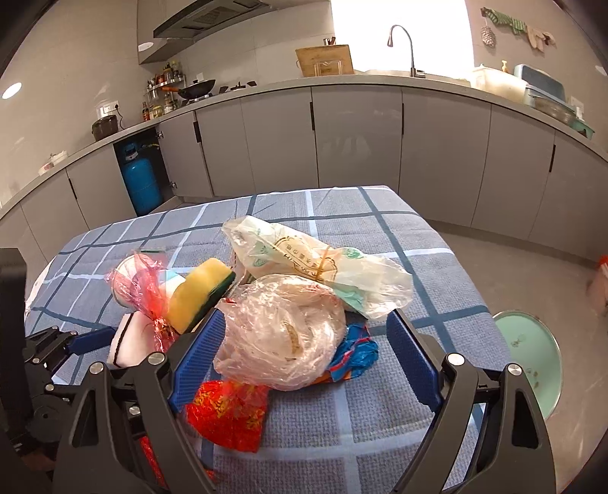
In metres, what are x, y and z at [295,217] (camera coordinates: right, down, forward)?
(-0.014, -0.051, 0.371)

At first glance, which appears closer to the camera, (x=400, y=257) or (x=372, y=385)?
(x=372, y=385)

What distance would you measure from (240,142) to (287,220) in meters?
1.117

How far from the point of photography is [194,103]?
1166mm

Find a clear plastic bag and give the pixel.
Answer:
(280, 335)

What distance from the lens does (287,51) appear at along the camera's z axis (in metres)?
1.243

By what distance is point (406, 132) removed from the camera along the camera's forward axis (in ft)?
2.907

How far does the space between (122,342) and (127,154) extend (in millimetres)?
1900

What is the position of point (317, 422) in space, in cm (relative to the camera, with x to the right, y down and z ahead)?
(0.9, 12.6, 13.8)

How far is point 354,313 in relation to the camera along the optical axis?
0.219 metres

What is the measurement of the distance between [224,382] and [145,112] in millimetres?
2437

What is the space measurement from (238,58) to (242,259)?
201.9cm

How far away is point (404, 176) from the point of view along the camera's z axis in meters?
1.018

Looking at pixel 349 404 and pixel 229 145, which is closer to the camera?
pixel 349 404

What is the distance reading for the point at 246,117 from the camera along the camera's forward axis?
113.3 cm

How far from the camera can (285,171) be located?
1257 mm

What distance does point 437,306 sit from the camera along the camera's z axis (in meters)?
0.208

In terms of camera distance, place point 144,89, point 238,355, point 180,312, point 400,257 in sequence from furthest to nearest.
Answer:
point 144,89
point 400,257
point 180,312
point 238,355
